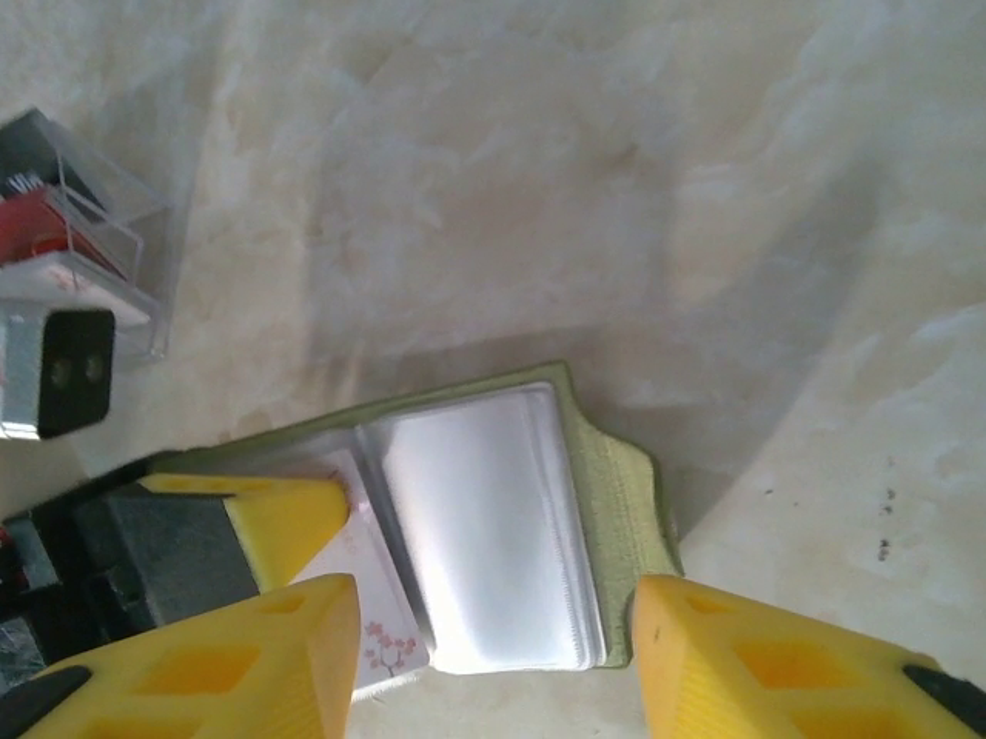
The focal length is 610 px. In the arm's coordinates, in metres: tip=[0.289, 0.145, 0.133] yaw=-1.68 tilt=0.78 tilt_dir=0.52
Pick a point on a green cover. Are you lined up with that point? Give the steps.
Green cover: pixel (624, 514)
Where the gripper would land if lowered vertically: (669, 536)
Error right in the picture ~ -0.012 m
Error up in the picture ~ 0.007 m
Picture right, in the arm's axes = (cos(yaw), sin(yaw)) = (cos(-1.68), sin(-1.68)) = (-0.109, -0.994)
Picture up, in the arm's axes = (-sin(yaw), cos(yaw)) = (0.994, -0.109)
Move = error right * picture right + error up * picture up = -0.012 * (-0.109, -0.994) + 0.007 * (0.994, -0.109) = (0.008, 0.011) m
Goal = tip + move = (0.289, 0.145) + (0.008, 0.011) = (0.297, 0.156) m
Length of the move = sqrt(0.008**2 + 0.011**2) = 0.014 m
Lined up (within 0.02 m)? 0.014 < 0.02, so yes
